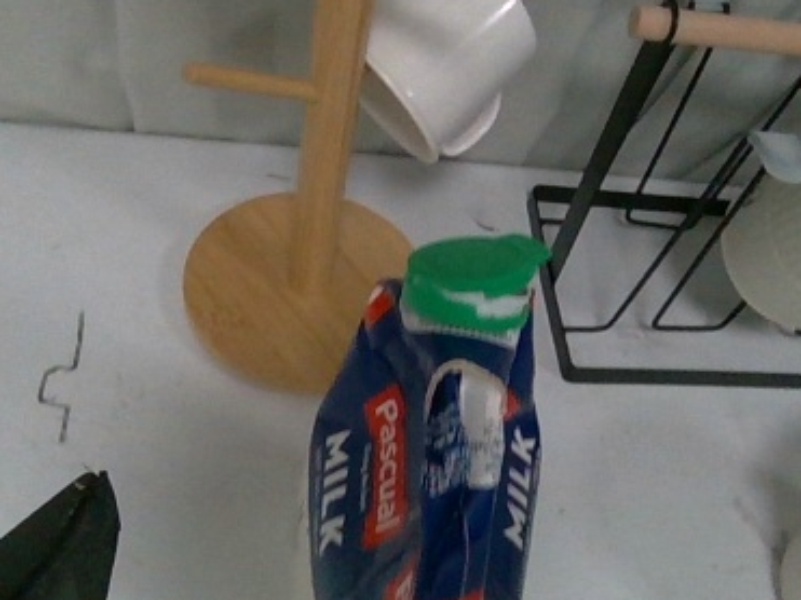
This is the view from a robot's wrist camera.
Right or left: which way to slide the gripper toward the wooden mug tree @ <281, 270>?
Left
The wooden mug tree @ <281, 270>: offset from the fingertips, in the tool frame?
0.056 m left, 0.139 m down, 0.315 m forward
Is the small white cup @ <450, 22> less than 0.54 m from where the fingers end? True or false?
True
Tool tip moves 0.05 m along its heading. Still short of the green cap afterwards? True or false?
True
